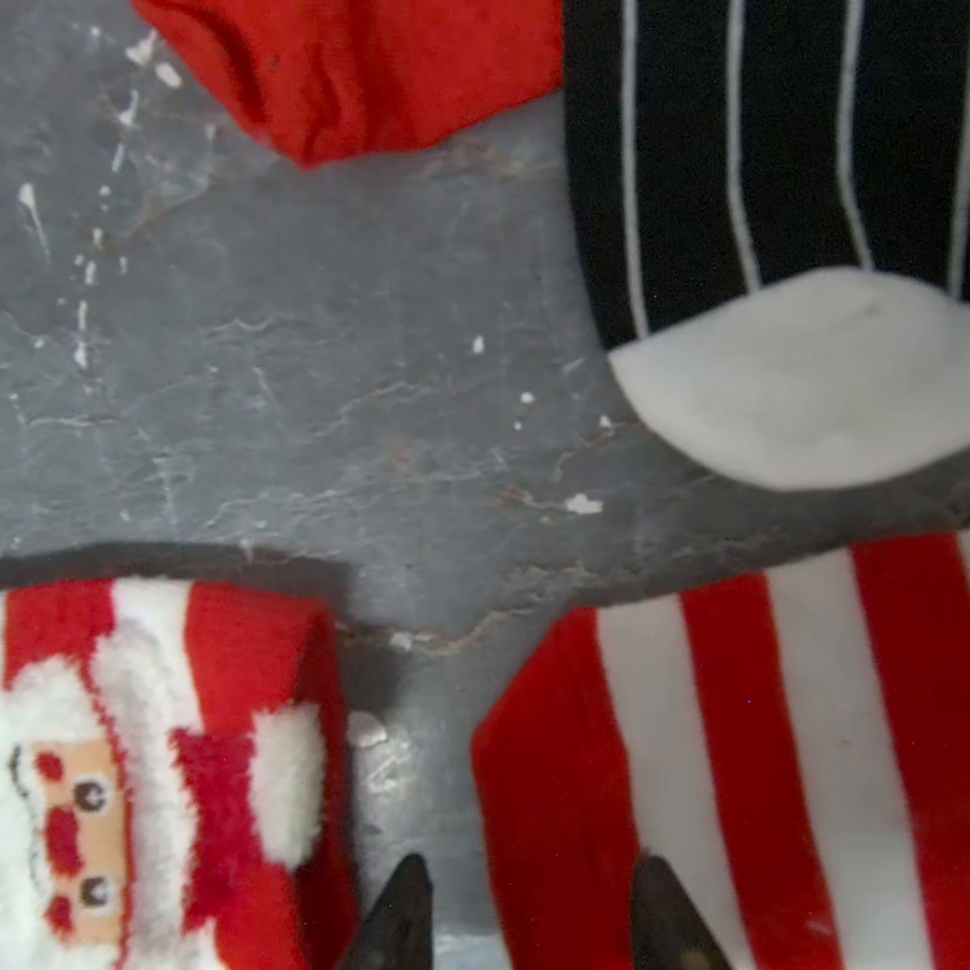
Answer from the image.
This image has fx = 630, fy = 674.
Query: Camera's view: is rightward or leftward the way to push the red sock at (352,60) so it ends up touching the red-and-white striped sock at (9,810)?
Result: Leftward.
Query: Looking at this photo, which side of the red sock at (352,60) holds the red-and-white striped sock at (9,810), left or right?
Result: Left.
